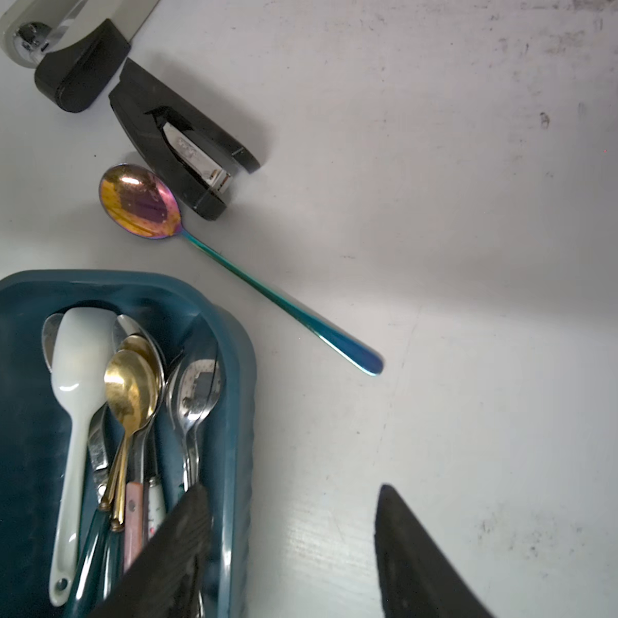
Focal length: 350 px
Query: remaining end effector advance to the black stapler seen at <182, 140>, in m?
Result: In the gripper's forward direction, the gap from the tips to the black stapler seen at <182, 140> measures 0.166 metres.
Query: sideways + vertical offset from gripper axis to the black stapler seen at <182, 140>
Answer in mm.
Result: The sideways and vertical offset from the gripper's axis to the black stapler seen at <182, 140> is 60 millimetres to the left and 79 millimetres up.
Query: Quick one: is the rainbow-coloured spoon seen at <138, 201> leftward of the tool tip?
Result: yes
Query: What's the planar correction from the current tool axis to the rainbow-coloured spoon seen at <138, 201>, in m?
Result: In the end effector's frame, pointing the fingers straight at the rainbow-coloured spoon seen at <138, 201> calls for a shift of 0.090 metres to the left and 0.046 metres up.
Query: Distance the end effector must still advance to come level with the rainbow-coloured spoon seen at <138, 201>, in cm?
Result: Counting only the direction the gripper points, the rainbow-coloured spoon seen at <138, 201> is ahead of the jaw tips by 16.1 centimetres.
